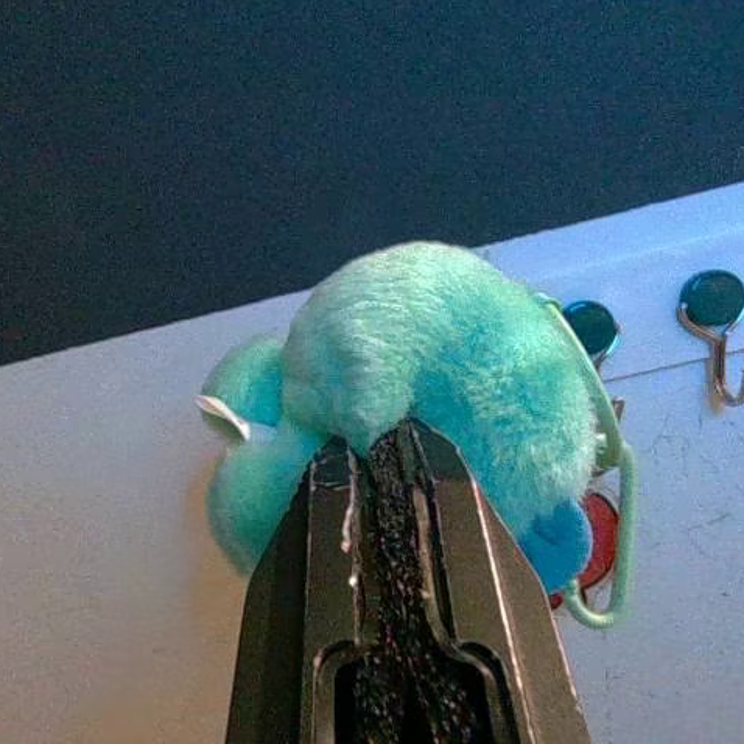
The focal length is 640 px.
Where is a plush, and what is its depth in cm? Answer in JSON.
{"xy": [421, 332], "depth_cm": 10.9}
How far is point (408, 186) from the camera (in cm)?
22.5
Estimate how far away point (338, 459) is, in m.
0.10
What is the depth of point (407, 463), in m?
0.09
